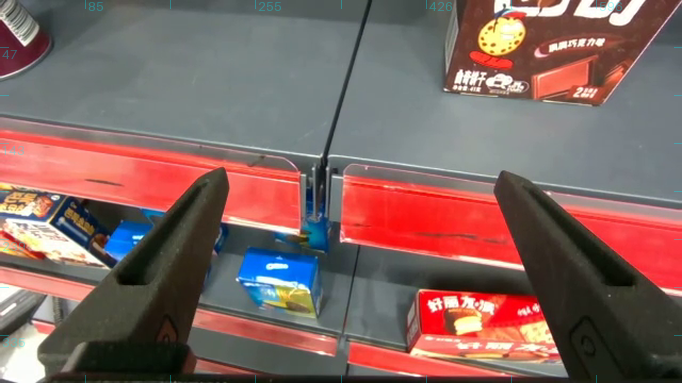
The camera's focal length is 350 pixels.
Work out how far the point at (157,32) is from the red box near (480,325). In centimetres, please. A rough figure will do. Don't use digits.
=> forty-five centimetres
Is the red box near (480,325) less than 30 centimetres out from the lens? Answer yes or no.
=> no
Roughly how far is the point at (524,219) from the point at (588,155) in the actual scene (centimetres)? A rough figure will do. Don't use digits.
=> eleven centimetres
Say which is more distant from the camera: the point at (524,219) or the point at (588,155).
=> the point at (588,155)
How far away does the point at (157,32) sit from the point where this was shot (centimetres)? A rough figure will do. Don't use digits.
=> twenty-six centimetres
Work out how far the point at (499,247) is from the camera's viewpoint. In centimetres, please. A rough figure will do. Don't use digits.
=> eighteen centimetres
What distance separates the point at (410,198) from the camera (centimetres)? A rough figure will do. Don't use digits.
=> eighteen centimetres
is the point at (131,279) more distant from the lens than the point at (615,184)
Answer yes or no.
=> no
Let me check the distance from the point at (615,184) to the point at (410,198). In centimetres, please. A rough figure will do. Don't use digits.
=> ten centimetres
